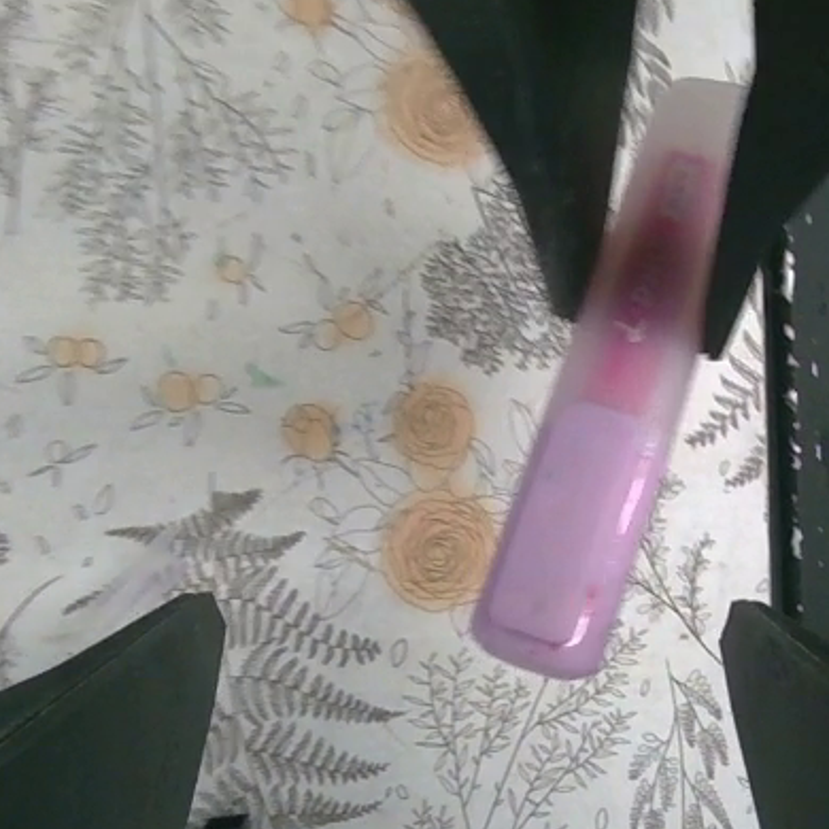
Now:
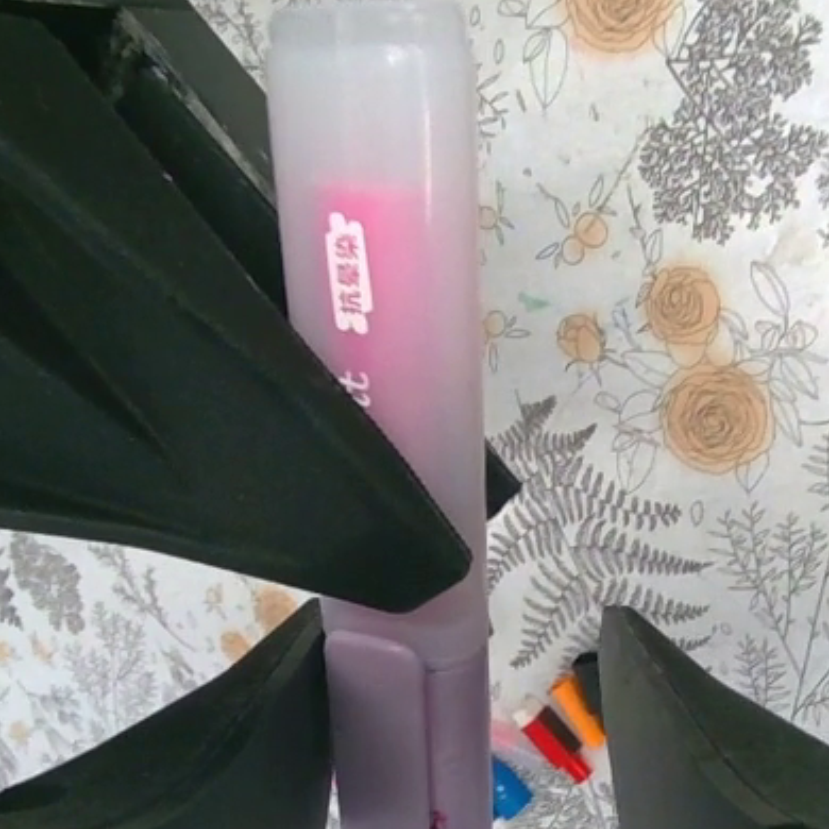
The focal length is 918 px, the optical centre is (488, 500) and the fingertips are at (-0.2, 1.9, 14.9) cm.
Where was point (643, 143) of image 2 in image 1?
[431, 254]
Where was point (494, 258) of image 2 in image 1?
[227, 316]
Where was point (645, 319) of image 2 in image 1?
[390, 429]
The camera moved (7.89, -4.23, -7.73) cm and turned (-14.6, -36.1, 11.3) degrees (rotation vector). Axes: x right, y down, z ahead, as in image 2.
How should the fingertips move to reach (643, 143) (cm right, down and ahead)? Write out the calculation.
Same point in image 1: (431, 254)
Lens distortion: small
Without the rotation = (431, 254) rotated by (14.6, 36.1, -11.3) degrees = (1009, -147)
Shift in x = 1009 - 643 = 366 px
Pixels from centre = 1009 - 488 = 521 px
Depth = (focal length × move right - pixels from centre × move ahead) / shift = (918 × 7.89 - 521 × (-7.73)) / 366 = (7243.02 - (-4027.33)) / 366 = 11270.35 / 366 = 30.8 cm
Right of the camera = (x - centre x) × depth / focal length = (643 - 488) × 30.8 / 918 = 5.2 cm
Down from the camera = (y - centre y) × depth / focal length = (143 - 500) × 30.8 / 918 = -12.0 cm
From the fingertips = (right, down, depth) - fingertips = (5.2, -12.0, 30.8) - (-0.2, 1.9, 14.9) = (5.4, -13.9, 15.9) cm
Between the fingers? no
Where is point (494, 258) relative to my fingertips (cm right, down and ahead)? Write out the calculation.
Same point in image 1: (227, 316)
Lens distortion: small
Without the rotation = (227, 316) rotated by (14.6, 36.1, -11.3) degrees = (767, 44)
Shift in x = 767 - 494 = 273 px
Pixels from centre = 767 - 488 = 279 px
Depth = (focal length × move right - pixels from centre × move ahead) / shift = (918 × 7.89 - 279 × (-7.73)) / 273 = (7243.02 - (-2156.67)) / 273 = 9399.69 / 273 = 34.4 cm
Right of the camera = (x - centre x) × depth / focal length = (494 - 488) × 34.4 / 918 = 0.2 cm
Down from the camera = (y - centre y) × depth / focal length = (258 - 500) × 34.4 / 918 = -9.1 cm
From the fingertips = (right, down, depth) - fingertips = (0.2, -9.1, 34.4) - (-0.2, 1.9, 14.9) = (0.4, -11.0, 19.5) cm
Between the fingers? no
